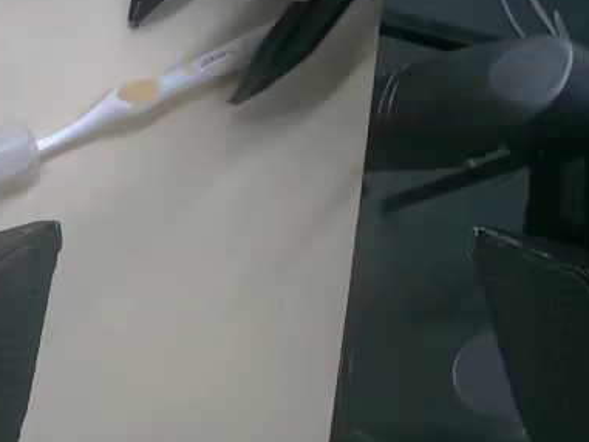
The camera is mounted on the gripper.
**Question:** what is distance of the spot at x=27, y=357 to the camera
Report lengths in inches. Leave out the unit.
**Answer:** 3.2

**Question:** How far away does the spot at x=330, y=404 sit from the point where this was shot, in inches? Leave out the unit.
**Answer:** 9.5

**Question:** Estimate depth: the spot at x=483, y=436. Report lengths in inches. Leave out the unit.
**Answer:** 16.7

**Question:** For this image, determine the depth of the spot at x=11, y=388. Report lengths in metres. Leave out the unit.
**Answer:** 0.074

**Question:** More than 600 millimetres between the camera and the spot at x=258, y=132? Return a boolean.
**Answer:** False

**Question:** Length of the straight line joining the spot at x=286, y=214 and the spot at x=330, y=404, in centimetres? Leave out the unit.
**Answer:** 7.8

